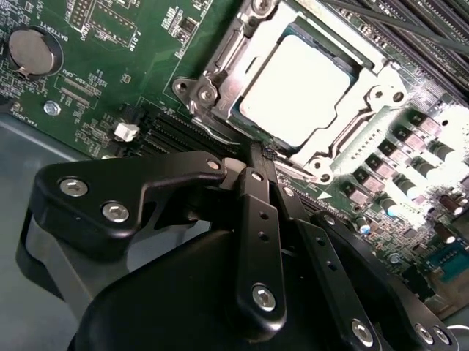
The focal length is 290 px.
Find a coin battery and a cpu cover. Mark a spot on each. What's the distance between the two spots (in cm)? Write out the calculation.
Coin battery: at (29, 50), depth ≈ 13.2 cm
Cpu cover: at (220, 69), depth ≈ 13.5 cm
Gap in the image plane ≈ 8.8 cm
Depth gap = 13.5 - 13.2 = 0.3 cm
Straight-line distance = sqrt(gap in the image plane^2 + depth gap^2) = sqrt(8.8^2 + 0.3^2) = 8.8 cm
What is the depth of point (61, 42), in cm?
13.6
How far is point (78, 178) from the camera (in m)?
0.07
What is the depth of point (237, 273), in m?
0.07
